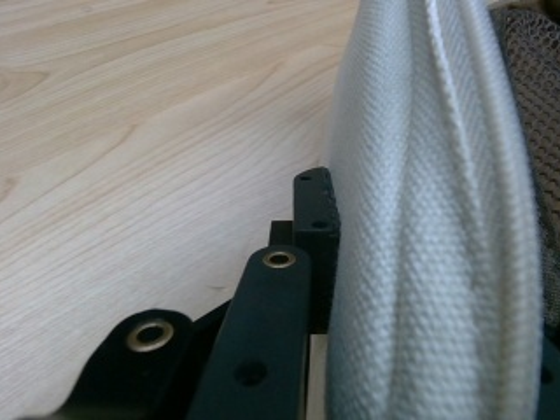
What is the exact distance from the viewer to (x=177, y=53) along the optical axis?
26.1 cm

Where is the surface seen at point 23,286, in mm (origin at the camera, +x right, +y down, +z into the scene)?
(-109, 32, 170)

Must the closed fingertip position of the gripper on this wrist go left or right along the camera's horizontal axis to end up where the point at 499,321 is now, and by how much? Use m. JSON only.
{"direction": "right", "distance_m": 0.021}

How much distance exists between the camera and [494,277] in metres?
0.061

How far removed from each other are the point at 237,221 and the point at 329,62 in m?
0.155

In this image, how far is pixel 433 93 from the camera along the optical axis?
3.14 inches

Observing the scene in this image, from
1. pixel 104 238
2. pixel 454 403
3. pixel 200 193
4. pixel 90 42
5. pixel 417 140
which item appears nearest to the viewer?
pixel 454 403

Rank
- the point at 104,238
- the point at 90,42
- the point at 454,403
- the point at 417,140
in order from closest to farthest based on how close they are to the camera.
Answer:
1. the point at 454,403
2. the point at 417,140
3. the point at 104,238
4. the point at 90,42

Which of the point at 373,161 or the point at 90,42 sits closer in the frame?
the point at 373,161

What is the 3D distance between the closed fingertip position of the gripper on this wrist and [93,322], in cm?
12.1

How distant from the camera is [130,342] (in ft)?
0.204

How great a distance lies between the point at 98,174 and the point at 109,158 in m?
0.011

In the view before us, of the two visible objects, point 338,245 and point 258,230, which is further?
point 258,230

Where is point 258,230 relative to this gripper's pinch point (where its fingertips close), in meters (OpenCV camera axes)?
(-0.025, 0.015, 0.094)

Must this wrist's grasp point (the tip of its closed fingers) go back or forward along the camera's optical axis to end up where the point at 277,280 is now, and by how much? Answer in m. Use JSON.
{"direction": "back", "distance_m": 0.034}

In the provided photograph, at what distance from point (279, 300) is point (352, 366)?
0.018 m

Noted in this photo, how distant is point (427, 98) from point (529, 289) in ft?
0.144

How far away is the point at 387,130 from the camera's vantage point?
0.083m

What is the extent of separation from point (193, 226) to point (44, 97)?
0.118m

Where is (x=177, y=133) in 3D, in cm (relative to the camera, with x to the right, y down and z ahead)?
(-5.9, -4.4, 22.6)

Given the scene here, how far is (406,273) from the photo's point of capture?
0.067 meters

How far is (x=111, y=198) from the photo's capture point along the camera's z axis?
19.8 centimetres

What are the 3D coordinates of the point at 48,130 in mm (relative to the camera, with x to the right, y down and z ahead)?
(-123, -43, 213)

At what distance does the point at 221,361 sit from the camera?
0.185ft

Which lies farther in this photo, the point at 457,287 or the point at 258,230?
the point at 258,230

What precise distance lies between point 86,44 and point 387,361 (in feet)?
0.885

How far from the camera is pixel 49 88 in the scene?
0.750ft
